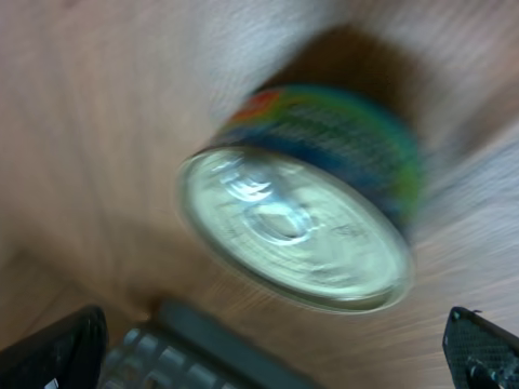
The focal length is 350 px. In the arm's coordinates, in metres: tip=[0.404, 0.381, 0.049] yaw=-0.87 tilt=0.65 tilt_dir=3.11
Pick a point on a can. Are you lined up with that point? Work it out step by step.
Can: pixel (301, 233)
Spot straight below the gripper: (309, 254)
Error right in the picture ≈ -0.004 m
Error up in the picture ≈ 0.010 m
Picture right, in the arm's axes = (cos(yaw), sin(yaw)) = (cos(-0.87), sin(-0.87)) = (0.645, -0.764)
Picture up, in the arm's axes = (-sin(yaw), cos(yaw)) = (0.764, 0.645)
Move = error right × picture right + error up × picture up = -0.004 × (0.645, -0.764) + 0.010 × (0.764, 0.645) = (0.005, 0.010) m
New position = tip + move = (0.404, 0.381) + (0.005, 0.010) = (0.409, 0.391) m
Length of the move = √(0.005² + 0.010²) = 0.011 m
Lined up (within 0.02 m)? 0.011 < 0.02, so yes
